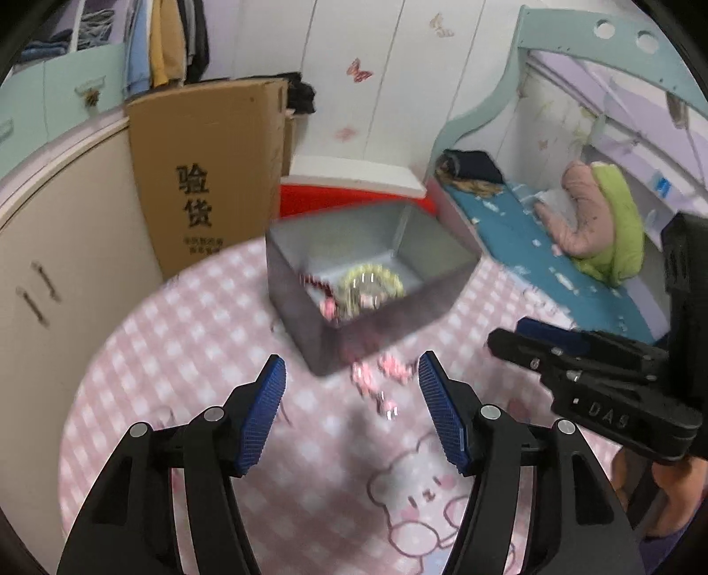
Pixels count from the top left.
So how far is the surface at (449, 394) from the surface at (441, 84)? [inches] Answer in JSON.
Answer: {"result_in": 60.6}
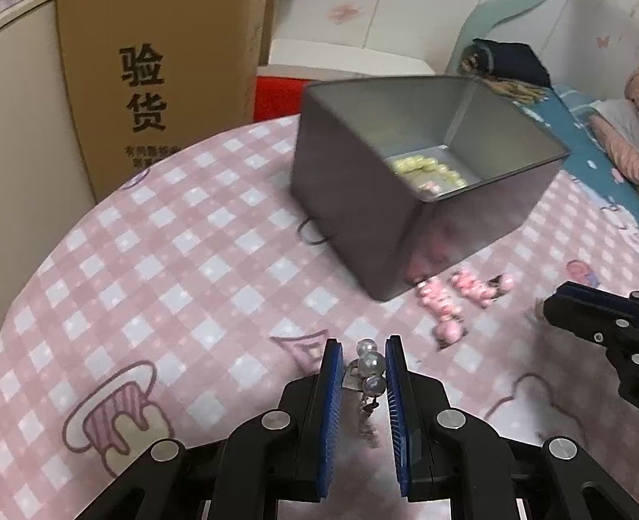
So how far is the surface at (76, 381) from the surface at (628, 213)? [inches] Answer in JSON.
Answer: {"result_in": 52.5}
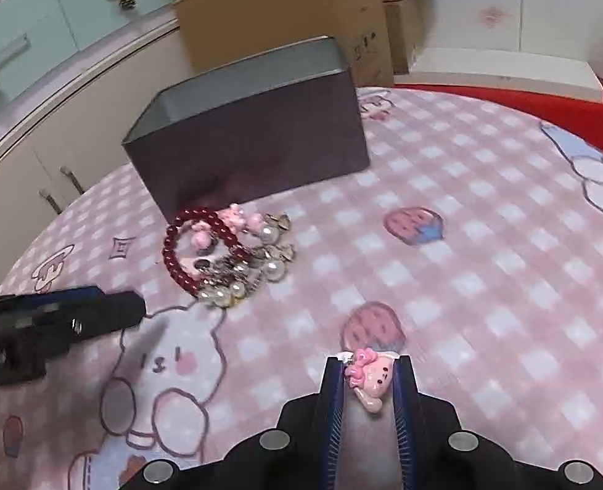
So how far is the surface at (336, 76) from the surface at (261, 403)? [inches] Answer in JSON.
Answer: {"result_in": 6.5}
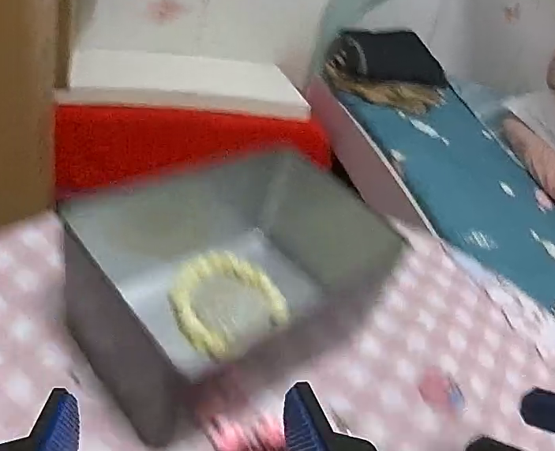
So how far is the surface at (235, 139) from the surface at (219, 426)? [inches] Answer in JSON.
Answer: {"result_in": 44.1}
